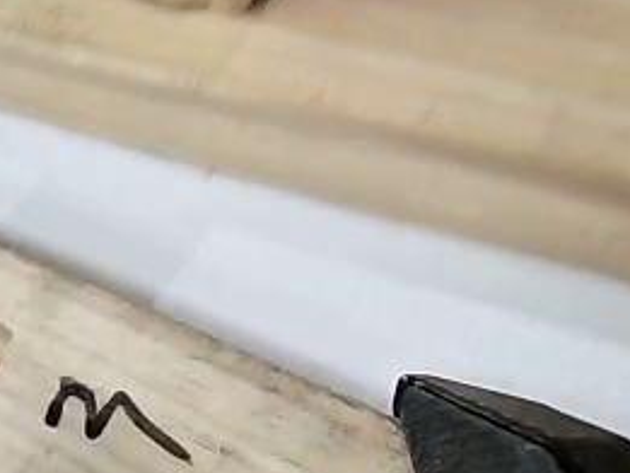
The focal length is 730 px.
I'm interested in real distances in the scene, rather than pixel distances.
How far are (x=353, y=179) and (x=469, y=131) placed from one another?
0.022 meters

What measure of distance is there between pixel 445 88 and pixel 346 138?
15 mm

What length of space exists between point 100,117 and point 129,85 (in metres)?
0.016

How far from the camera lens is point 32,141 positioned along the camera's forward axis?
0.149 m

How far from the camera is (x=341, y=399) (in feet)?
0.340

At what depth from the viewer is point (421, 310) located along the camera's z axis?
0.122 meters

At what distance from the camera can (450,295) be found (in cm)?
12.2

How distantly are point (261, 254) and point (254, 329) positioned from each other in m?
0.014

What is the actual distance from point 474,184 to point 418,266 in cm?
1.7

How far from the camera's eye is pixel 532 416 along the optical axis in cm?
8.0

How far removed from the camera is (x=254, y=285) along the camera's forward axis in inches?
5.03

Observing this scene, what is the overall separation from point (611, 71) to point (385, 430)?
2.14 inches

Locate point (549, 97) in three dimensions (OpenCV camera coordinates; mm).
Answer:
(29, -17, 109)

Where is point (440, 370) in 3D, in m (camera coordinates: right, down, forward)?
(0.019, 0.021, 0.117)

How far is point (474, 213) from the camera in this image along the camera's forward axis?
0.120 metres

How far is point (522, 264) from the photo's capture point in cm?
12.3

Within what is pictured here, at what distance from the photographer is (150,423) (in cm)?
10.5

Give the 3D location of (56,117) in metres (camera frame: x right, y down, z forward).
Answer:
(-0.052, -0.025, 0.146)
